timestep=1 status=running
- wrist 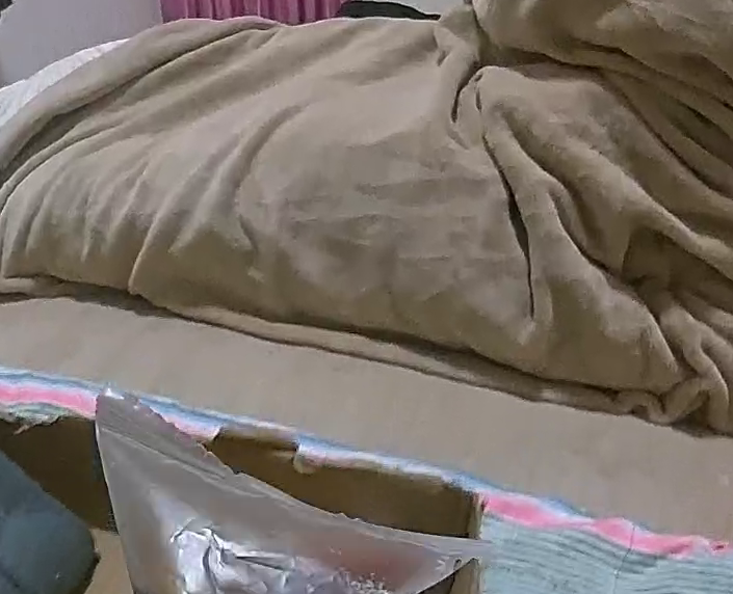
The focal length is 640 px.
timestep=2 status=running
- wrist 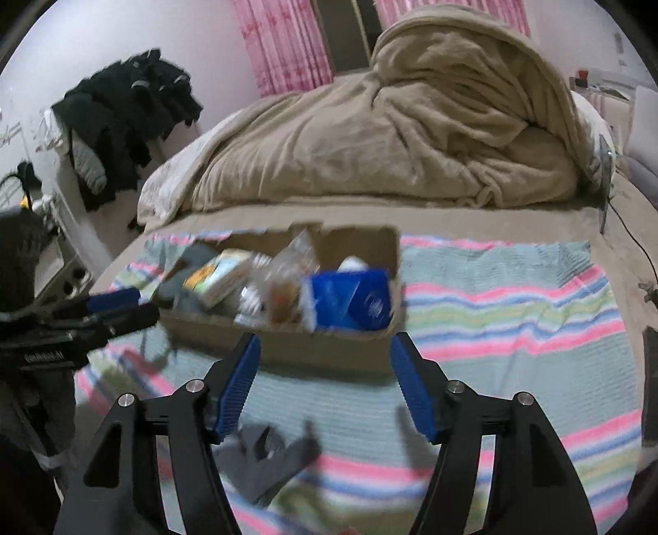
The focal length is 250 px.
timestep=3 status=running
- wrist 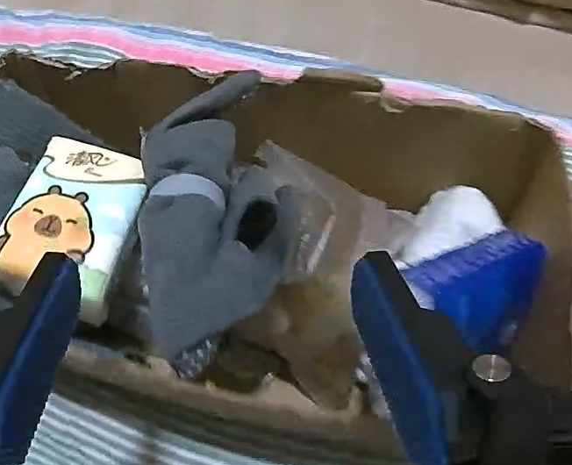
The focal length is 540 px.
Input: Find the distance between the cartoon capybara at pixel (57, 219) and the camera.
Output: about 17.5 centimeters
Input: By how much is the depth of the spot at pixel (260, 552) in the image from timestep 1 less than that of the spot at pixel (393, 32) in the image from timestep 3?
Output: 27.6 centimeters
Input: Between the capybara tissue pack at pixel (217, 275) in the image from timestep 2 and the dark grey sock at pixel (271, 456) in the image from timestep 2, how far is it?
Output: about 16.2 centimeters
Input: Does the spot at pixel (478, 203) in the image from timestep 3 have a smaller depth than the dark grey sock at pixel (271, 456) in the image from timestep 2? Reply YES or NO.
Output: NO
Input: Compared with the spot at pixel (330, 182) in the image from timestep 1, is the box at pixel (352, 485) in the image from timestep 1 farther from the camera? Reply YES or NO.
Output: NO
